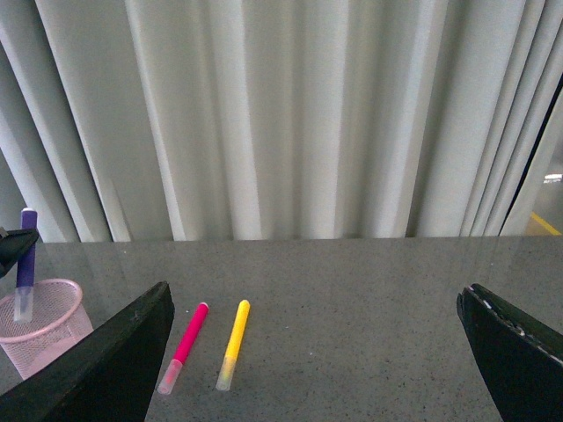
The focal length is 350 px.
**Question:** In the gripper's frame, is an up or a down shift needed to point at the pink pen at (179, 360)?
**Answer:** down

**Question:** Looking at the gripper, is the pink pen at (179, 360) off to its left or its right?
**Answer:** left

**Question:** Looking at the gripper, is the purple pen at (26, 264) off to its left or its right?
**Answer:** left

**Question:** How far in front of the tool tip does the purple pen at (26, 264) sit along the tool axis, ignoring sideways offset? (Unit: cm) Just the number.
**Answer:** 22.4

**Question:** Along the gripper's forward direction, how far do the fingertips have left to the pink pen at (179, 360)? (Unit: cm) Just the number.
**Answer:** 19.6

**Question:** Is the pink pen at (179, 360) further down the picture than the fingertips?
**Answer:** yes

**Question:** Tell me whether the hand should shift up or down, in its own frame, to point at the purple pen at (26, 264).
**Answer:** down

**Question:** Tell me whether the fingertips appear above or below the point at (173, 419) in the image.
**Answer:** above

